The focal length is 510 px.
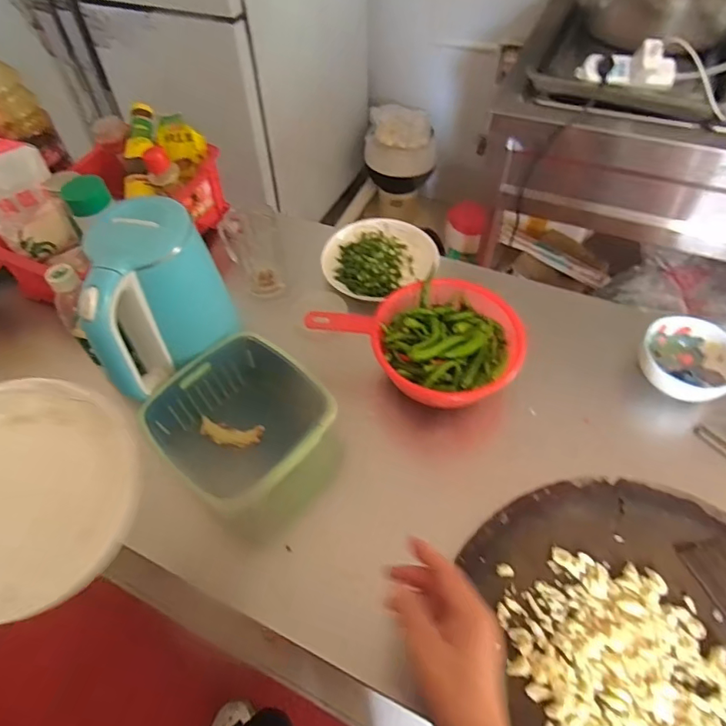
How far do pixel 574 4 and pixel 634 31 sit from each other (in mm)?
175

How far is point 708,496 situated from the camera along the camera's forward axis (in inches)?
26.17

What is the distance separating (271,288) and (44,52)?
132.6 cm

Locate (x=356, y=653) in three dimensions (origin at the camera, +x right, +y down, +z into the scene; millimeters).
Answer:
(-10, 358, 633)

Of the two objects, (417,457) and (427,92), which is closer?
(417,457)

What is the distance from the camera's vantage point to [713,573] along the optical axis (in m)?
0.520

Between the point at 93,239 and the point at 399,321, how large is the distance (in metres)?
0.386

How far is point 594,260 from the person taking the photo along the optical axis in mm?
1525

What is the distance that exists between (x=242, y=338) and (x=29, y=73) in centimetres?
150.7

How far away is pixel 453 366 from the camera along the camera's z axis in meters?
0.643

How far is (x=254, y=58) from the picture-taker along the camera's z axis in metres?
1.210

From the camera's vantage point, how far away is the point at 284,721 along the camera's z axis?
0.800m

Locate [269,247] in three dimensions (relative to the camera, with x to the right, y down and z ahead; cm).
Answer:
(-14.8, -18.1, 78.0)

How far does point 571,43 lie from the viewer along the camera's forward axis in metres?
1.209

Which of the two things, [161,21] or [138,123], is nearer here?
[138,123]

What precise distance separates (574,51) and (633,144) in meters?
0.528

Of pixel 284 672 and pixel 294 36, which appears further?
pixel 294 36

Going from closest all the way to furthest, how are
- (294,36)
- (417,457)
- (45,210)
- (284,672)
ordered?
(417,457), (45,210), (284,672), (294,36)

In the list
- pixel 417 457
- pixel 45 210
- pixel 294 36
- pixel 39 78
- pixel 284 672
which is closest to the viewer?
pixel 417 457

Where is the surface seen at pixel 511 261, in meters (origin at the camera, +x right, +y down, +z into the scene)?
(0.455, -0.317, 1.591)

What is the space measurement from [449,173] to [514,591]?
1.683 metres

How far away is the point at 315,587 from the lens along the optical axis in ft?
2.133

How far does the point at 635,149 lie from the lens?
162.0 cm
